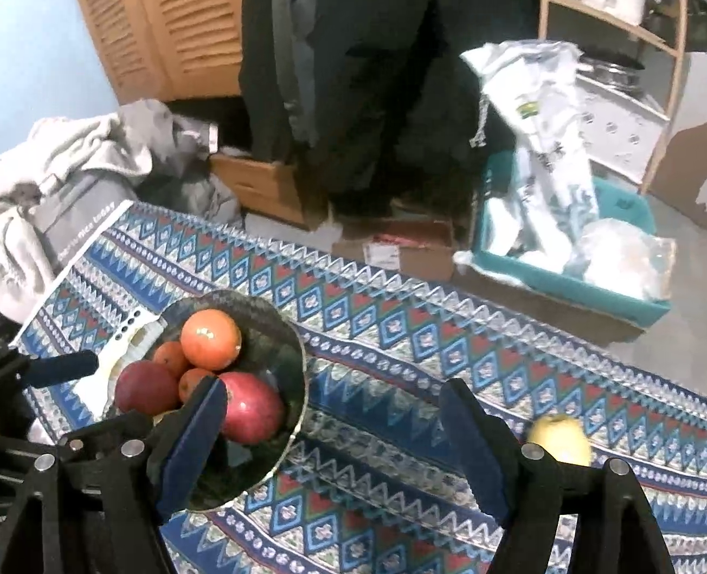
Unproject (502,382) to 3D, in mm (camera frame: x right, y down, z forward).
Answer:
(151, 94, 304)

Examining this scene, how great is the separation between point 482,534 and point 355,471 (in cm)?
13.8

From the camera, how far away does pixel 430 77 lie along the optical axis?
45.4cm

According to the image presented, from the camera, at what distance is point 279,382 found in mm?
323

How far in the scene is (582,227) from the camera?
0.420m

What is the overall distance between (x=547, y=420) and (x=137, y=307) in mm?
511

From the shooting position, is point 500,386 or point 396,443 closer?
point 396,443

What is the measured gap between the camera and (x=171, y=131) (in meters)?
0.691

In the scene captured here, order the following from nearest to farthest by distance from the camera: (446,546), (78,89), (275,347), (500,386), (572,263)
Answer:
(446,546) → (500,386) → (275,347) → (572,263) → (78,89)

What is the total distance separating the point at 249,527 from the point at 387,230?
64.4 cm

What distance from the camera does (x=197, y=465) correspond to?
0.078 metres

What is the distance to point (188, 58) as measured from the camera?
1.995 ft

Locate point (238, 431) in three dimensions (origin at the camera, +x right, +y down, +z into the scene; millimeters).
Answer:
(-97, 124, 257)

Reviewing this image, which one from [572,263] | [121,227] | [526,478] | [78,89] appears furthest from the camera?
[78,89]

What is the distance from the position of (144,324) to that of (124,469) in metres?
0.396

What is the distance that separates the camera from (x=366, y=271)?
1.265ft

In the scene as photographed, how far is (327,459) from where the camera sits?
0.264m

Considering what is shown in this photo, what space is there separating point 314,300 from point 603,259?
1.411 feet

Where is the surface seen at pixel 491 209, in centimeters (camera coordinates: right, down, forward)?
(23.2, -13.0, 51.8)

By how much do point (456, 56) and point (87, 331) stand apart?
68.4 centimetres

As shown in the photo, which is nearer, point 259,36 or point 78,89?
point 259,36

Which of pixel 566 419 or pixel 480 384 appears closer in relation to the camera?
pixel 566 419

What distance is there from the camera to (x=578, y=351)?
29.4 centimetres
